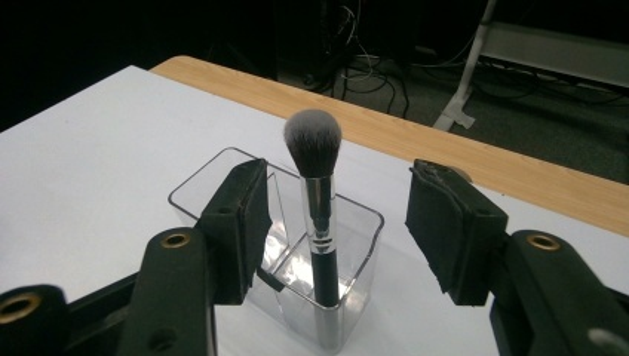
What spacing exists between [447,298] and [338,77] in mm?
1685

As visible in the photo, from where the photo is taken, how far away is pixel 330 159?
0.584ft

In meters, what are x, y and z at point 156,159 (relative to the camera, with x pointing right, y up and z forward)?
(-0.190, 0.022, 0.387)

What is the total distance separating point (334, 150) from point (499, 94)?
5.808ft

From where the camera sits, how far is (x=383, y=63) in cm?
189.1

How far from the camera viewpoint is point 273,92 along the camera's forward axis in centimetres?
51.4

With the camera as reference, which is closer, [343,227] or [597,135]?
[343,227]

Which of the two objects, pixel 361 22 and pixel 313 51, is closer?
pixel 313 51

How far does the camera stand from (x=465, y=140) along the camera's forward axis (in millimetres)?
414

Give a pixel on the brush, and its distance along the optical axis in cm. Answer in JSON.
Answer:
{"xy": [322, 223], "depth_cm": 19.2}

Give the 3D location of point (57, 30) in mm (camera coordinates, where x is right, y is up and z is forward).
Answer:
(-640, 367, 798)

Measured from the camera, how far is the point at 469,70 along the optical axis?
143.6 centimetres

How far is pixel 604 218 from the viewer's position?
32.3 cm

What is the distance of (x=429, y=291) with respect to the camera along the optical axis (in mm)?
259

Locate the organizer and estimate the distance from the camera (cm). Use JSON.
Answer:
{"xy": [201, 184], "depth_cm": 22.8}

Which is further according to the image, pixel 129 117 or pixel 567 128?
pixel 567 128

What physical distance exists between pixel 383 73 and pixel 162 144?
162.9cm

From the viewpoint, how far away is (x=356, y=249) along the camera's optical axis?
0.23 meters

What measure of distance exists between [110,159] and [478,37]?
4.727 ft
